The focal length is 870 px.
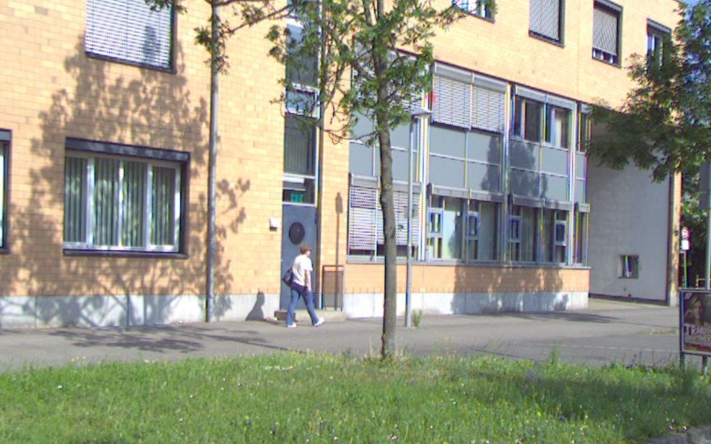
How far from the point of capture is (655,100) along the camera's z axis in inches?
860

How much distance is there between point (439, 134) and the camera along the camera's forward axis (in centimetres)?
2352

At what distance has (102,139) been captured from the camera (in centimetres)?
1609

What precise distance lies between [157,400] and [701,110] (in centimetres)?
1513

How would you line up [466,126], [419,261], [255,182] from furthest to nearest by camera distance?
[466,126], [419,261], [255,182]

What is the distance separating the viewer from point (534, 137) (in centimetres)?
2679

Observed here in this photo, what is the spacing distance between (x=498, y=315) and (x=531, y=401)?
1405 cm

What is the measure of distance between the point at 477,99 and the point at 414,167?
10.4ft

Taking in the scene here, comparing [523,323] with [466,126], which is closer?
[523,323]

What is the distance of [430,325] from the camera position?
1872cm

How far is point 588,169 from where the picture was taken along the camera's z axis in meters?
29.0

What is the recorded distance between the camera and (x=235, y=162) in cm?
1827

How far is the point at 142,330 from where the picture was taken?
1496 cm

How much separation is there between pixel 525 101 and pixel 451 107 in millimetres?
7546

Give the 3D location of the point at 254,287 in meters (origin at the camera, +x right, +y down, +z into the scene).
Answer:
(-2.19, 1.36, 18.60)

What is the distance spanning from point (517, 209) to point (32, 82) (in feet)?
51.5

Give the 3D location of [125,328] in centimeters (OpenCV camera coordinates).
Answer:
(-413, 184, 1531)

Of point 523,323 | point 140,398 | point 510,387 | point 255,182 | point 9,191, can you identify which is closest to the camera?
point 140,398

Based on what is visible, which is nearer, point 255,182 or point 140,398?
point 140,398

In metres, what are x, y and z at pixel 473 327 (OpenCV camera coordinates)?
(2.43, 2.14, 18.34)

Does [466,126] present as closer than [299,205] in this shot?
No

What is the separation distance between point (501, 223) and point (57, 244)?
1393cm

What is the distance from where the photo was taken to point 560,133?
28.4m
